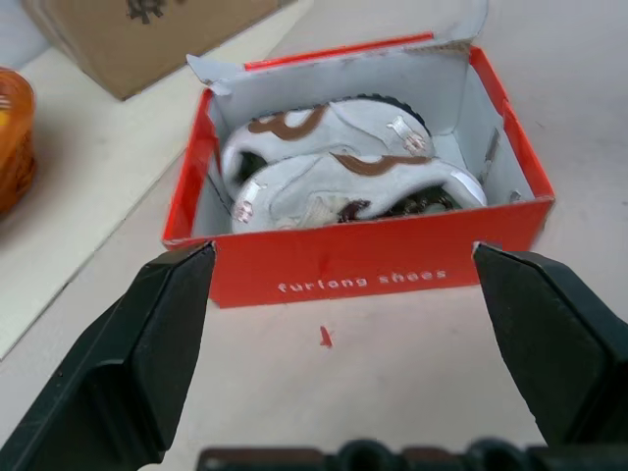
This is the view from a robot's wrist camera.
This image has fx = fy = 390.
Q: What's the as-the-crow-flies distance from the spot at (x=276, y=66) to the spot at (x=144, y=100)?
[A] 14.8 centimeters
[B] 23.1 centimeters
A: [B] 23.1 centimeters
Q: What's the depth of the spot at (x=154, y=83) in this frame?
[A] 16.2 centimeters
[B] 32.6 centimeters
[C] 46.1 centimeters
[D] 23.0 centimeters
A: [C] 46.1 centimeters
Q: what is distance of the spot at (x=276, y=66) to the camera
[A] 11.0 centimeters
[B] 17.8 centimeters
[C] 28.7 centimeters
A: [C] 28.7 centimeters
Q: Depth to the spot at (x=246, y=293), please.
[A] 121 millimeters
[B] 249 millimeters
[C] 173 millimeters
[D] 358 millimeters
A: [B] 249 millimeters
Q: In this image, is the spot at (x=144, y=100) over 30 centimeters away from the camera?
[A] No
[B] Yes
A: [B] Yes
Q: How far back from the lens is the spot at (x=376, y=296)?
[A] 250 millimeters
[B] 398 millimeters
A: [A] 250 millimeters
